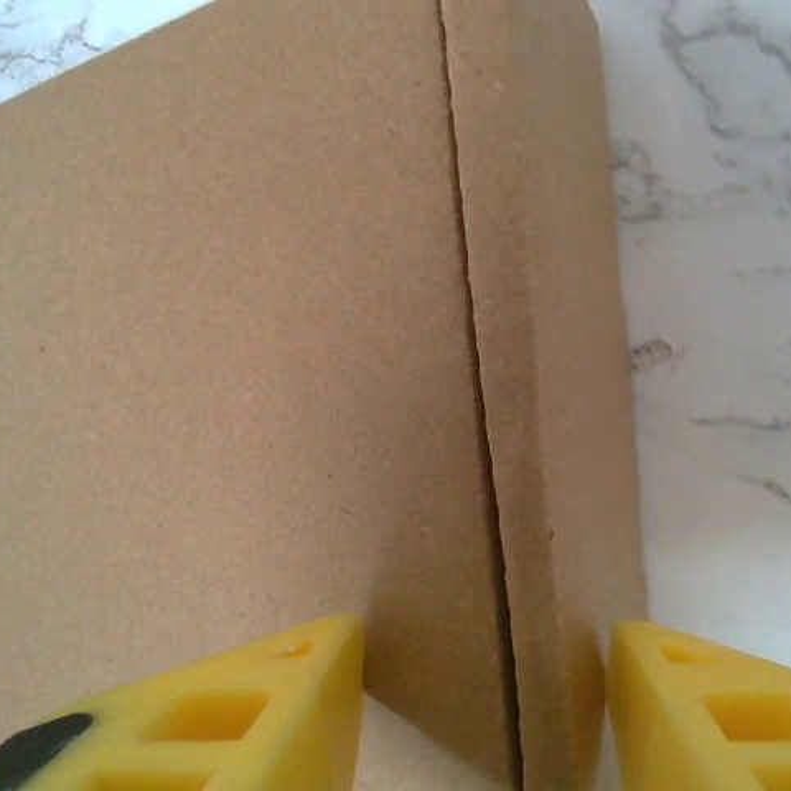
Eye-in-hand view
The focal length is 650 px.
Relative to my fingers, the cardboard at pixel <234, 231> is on my left.
To point straight at the cardboard at pixel <234, 231>, the robot's hand shifts in its camera picture up.
The forward distance from the fingertips along the approach axis to the cardboard at pixel <234, 231> is 37 mm.
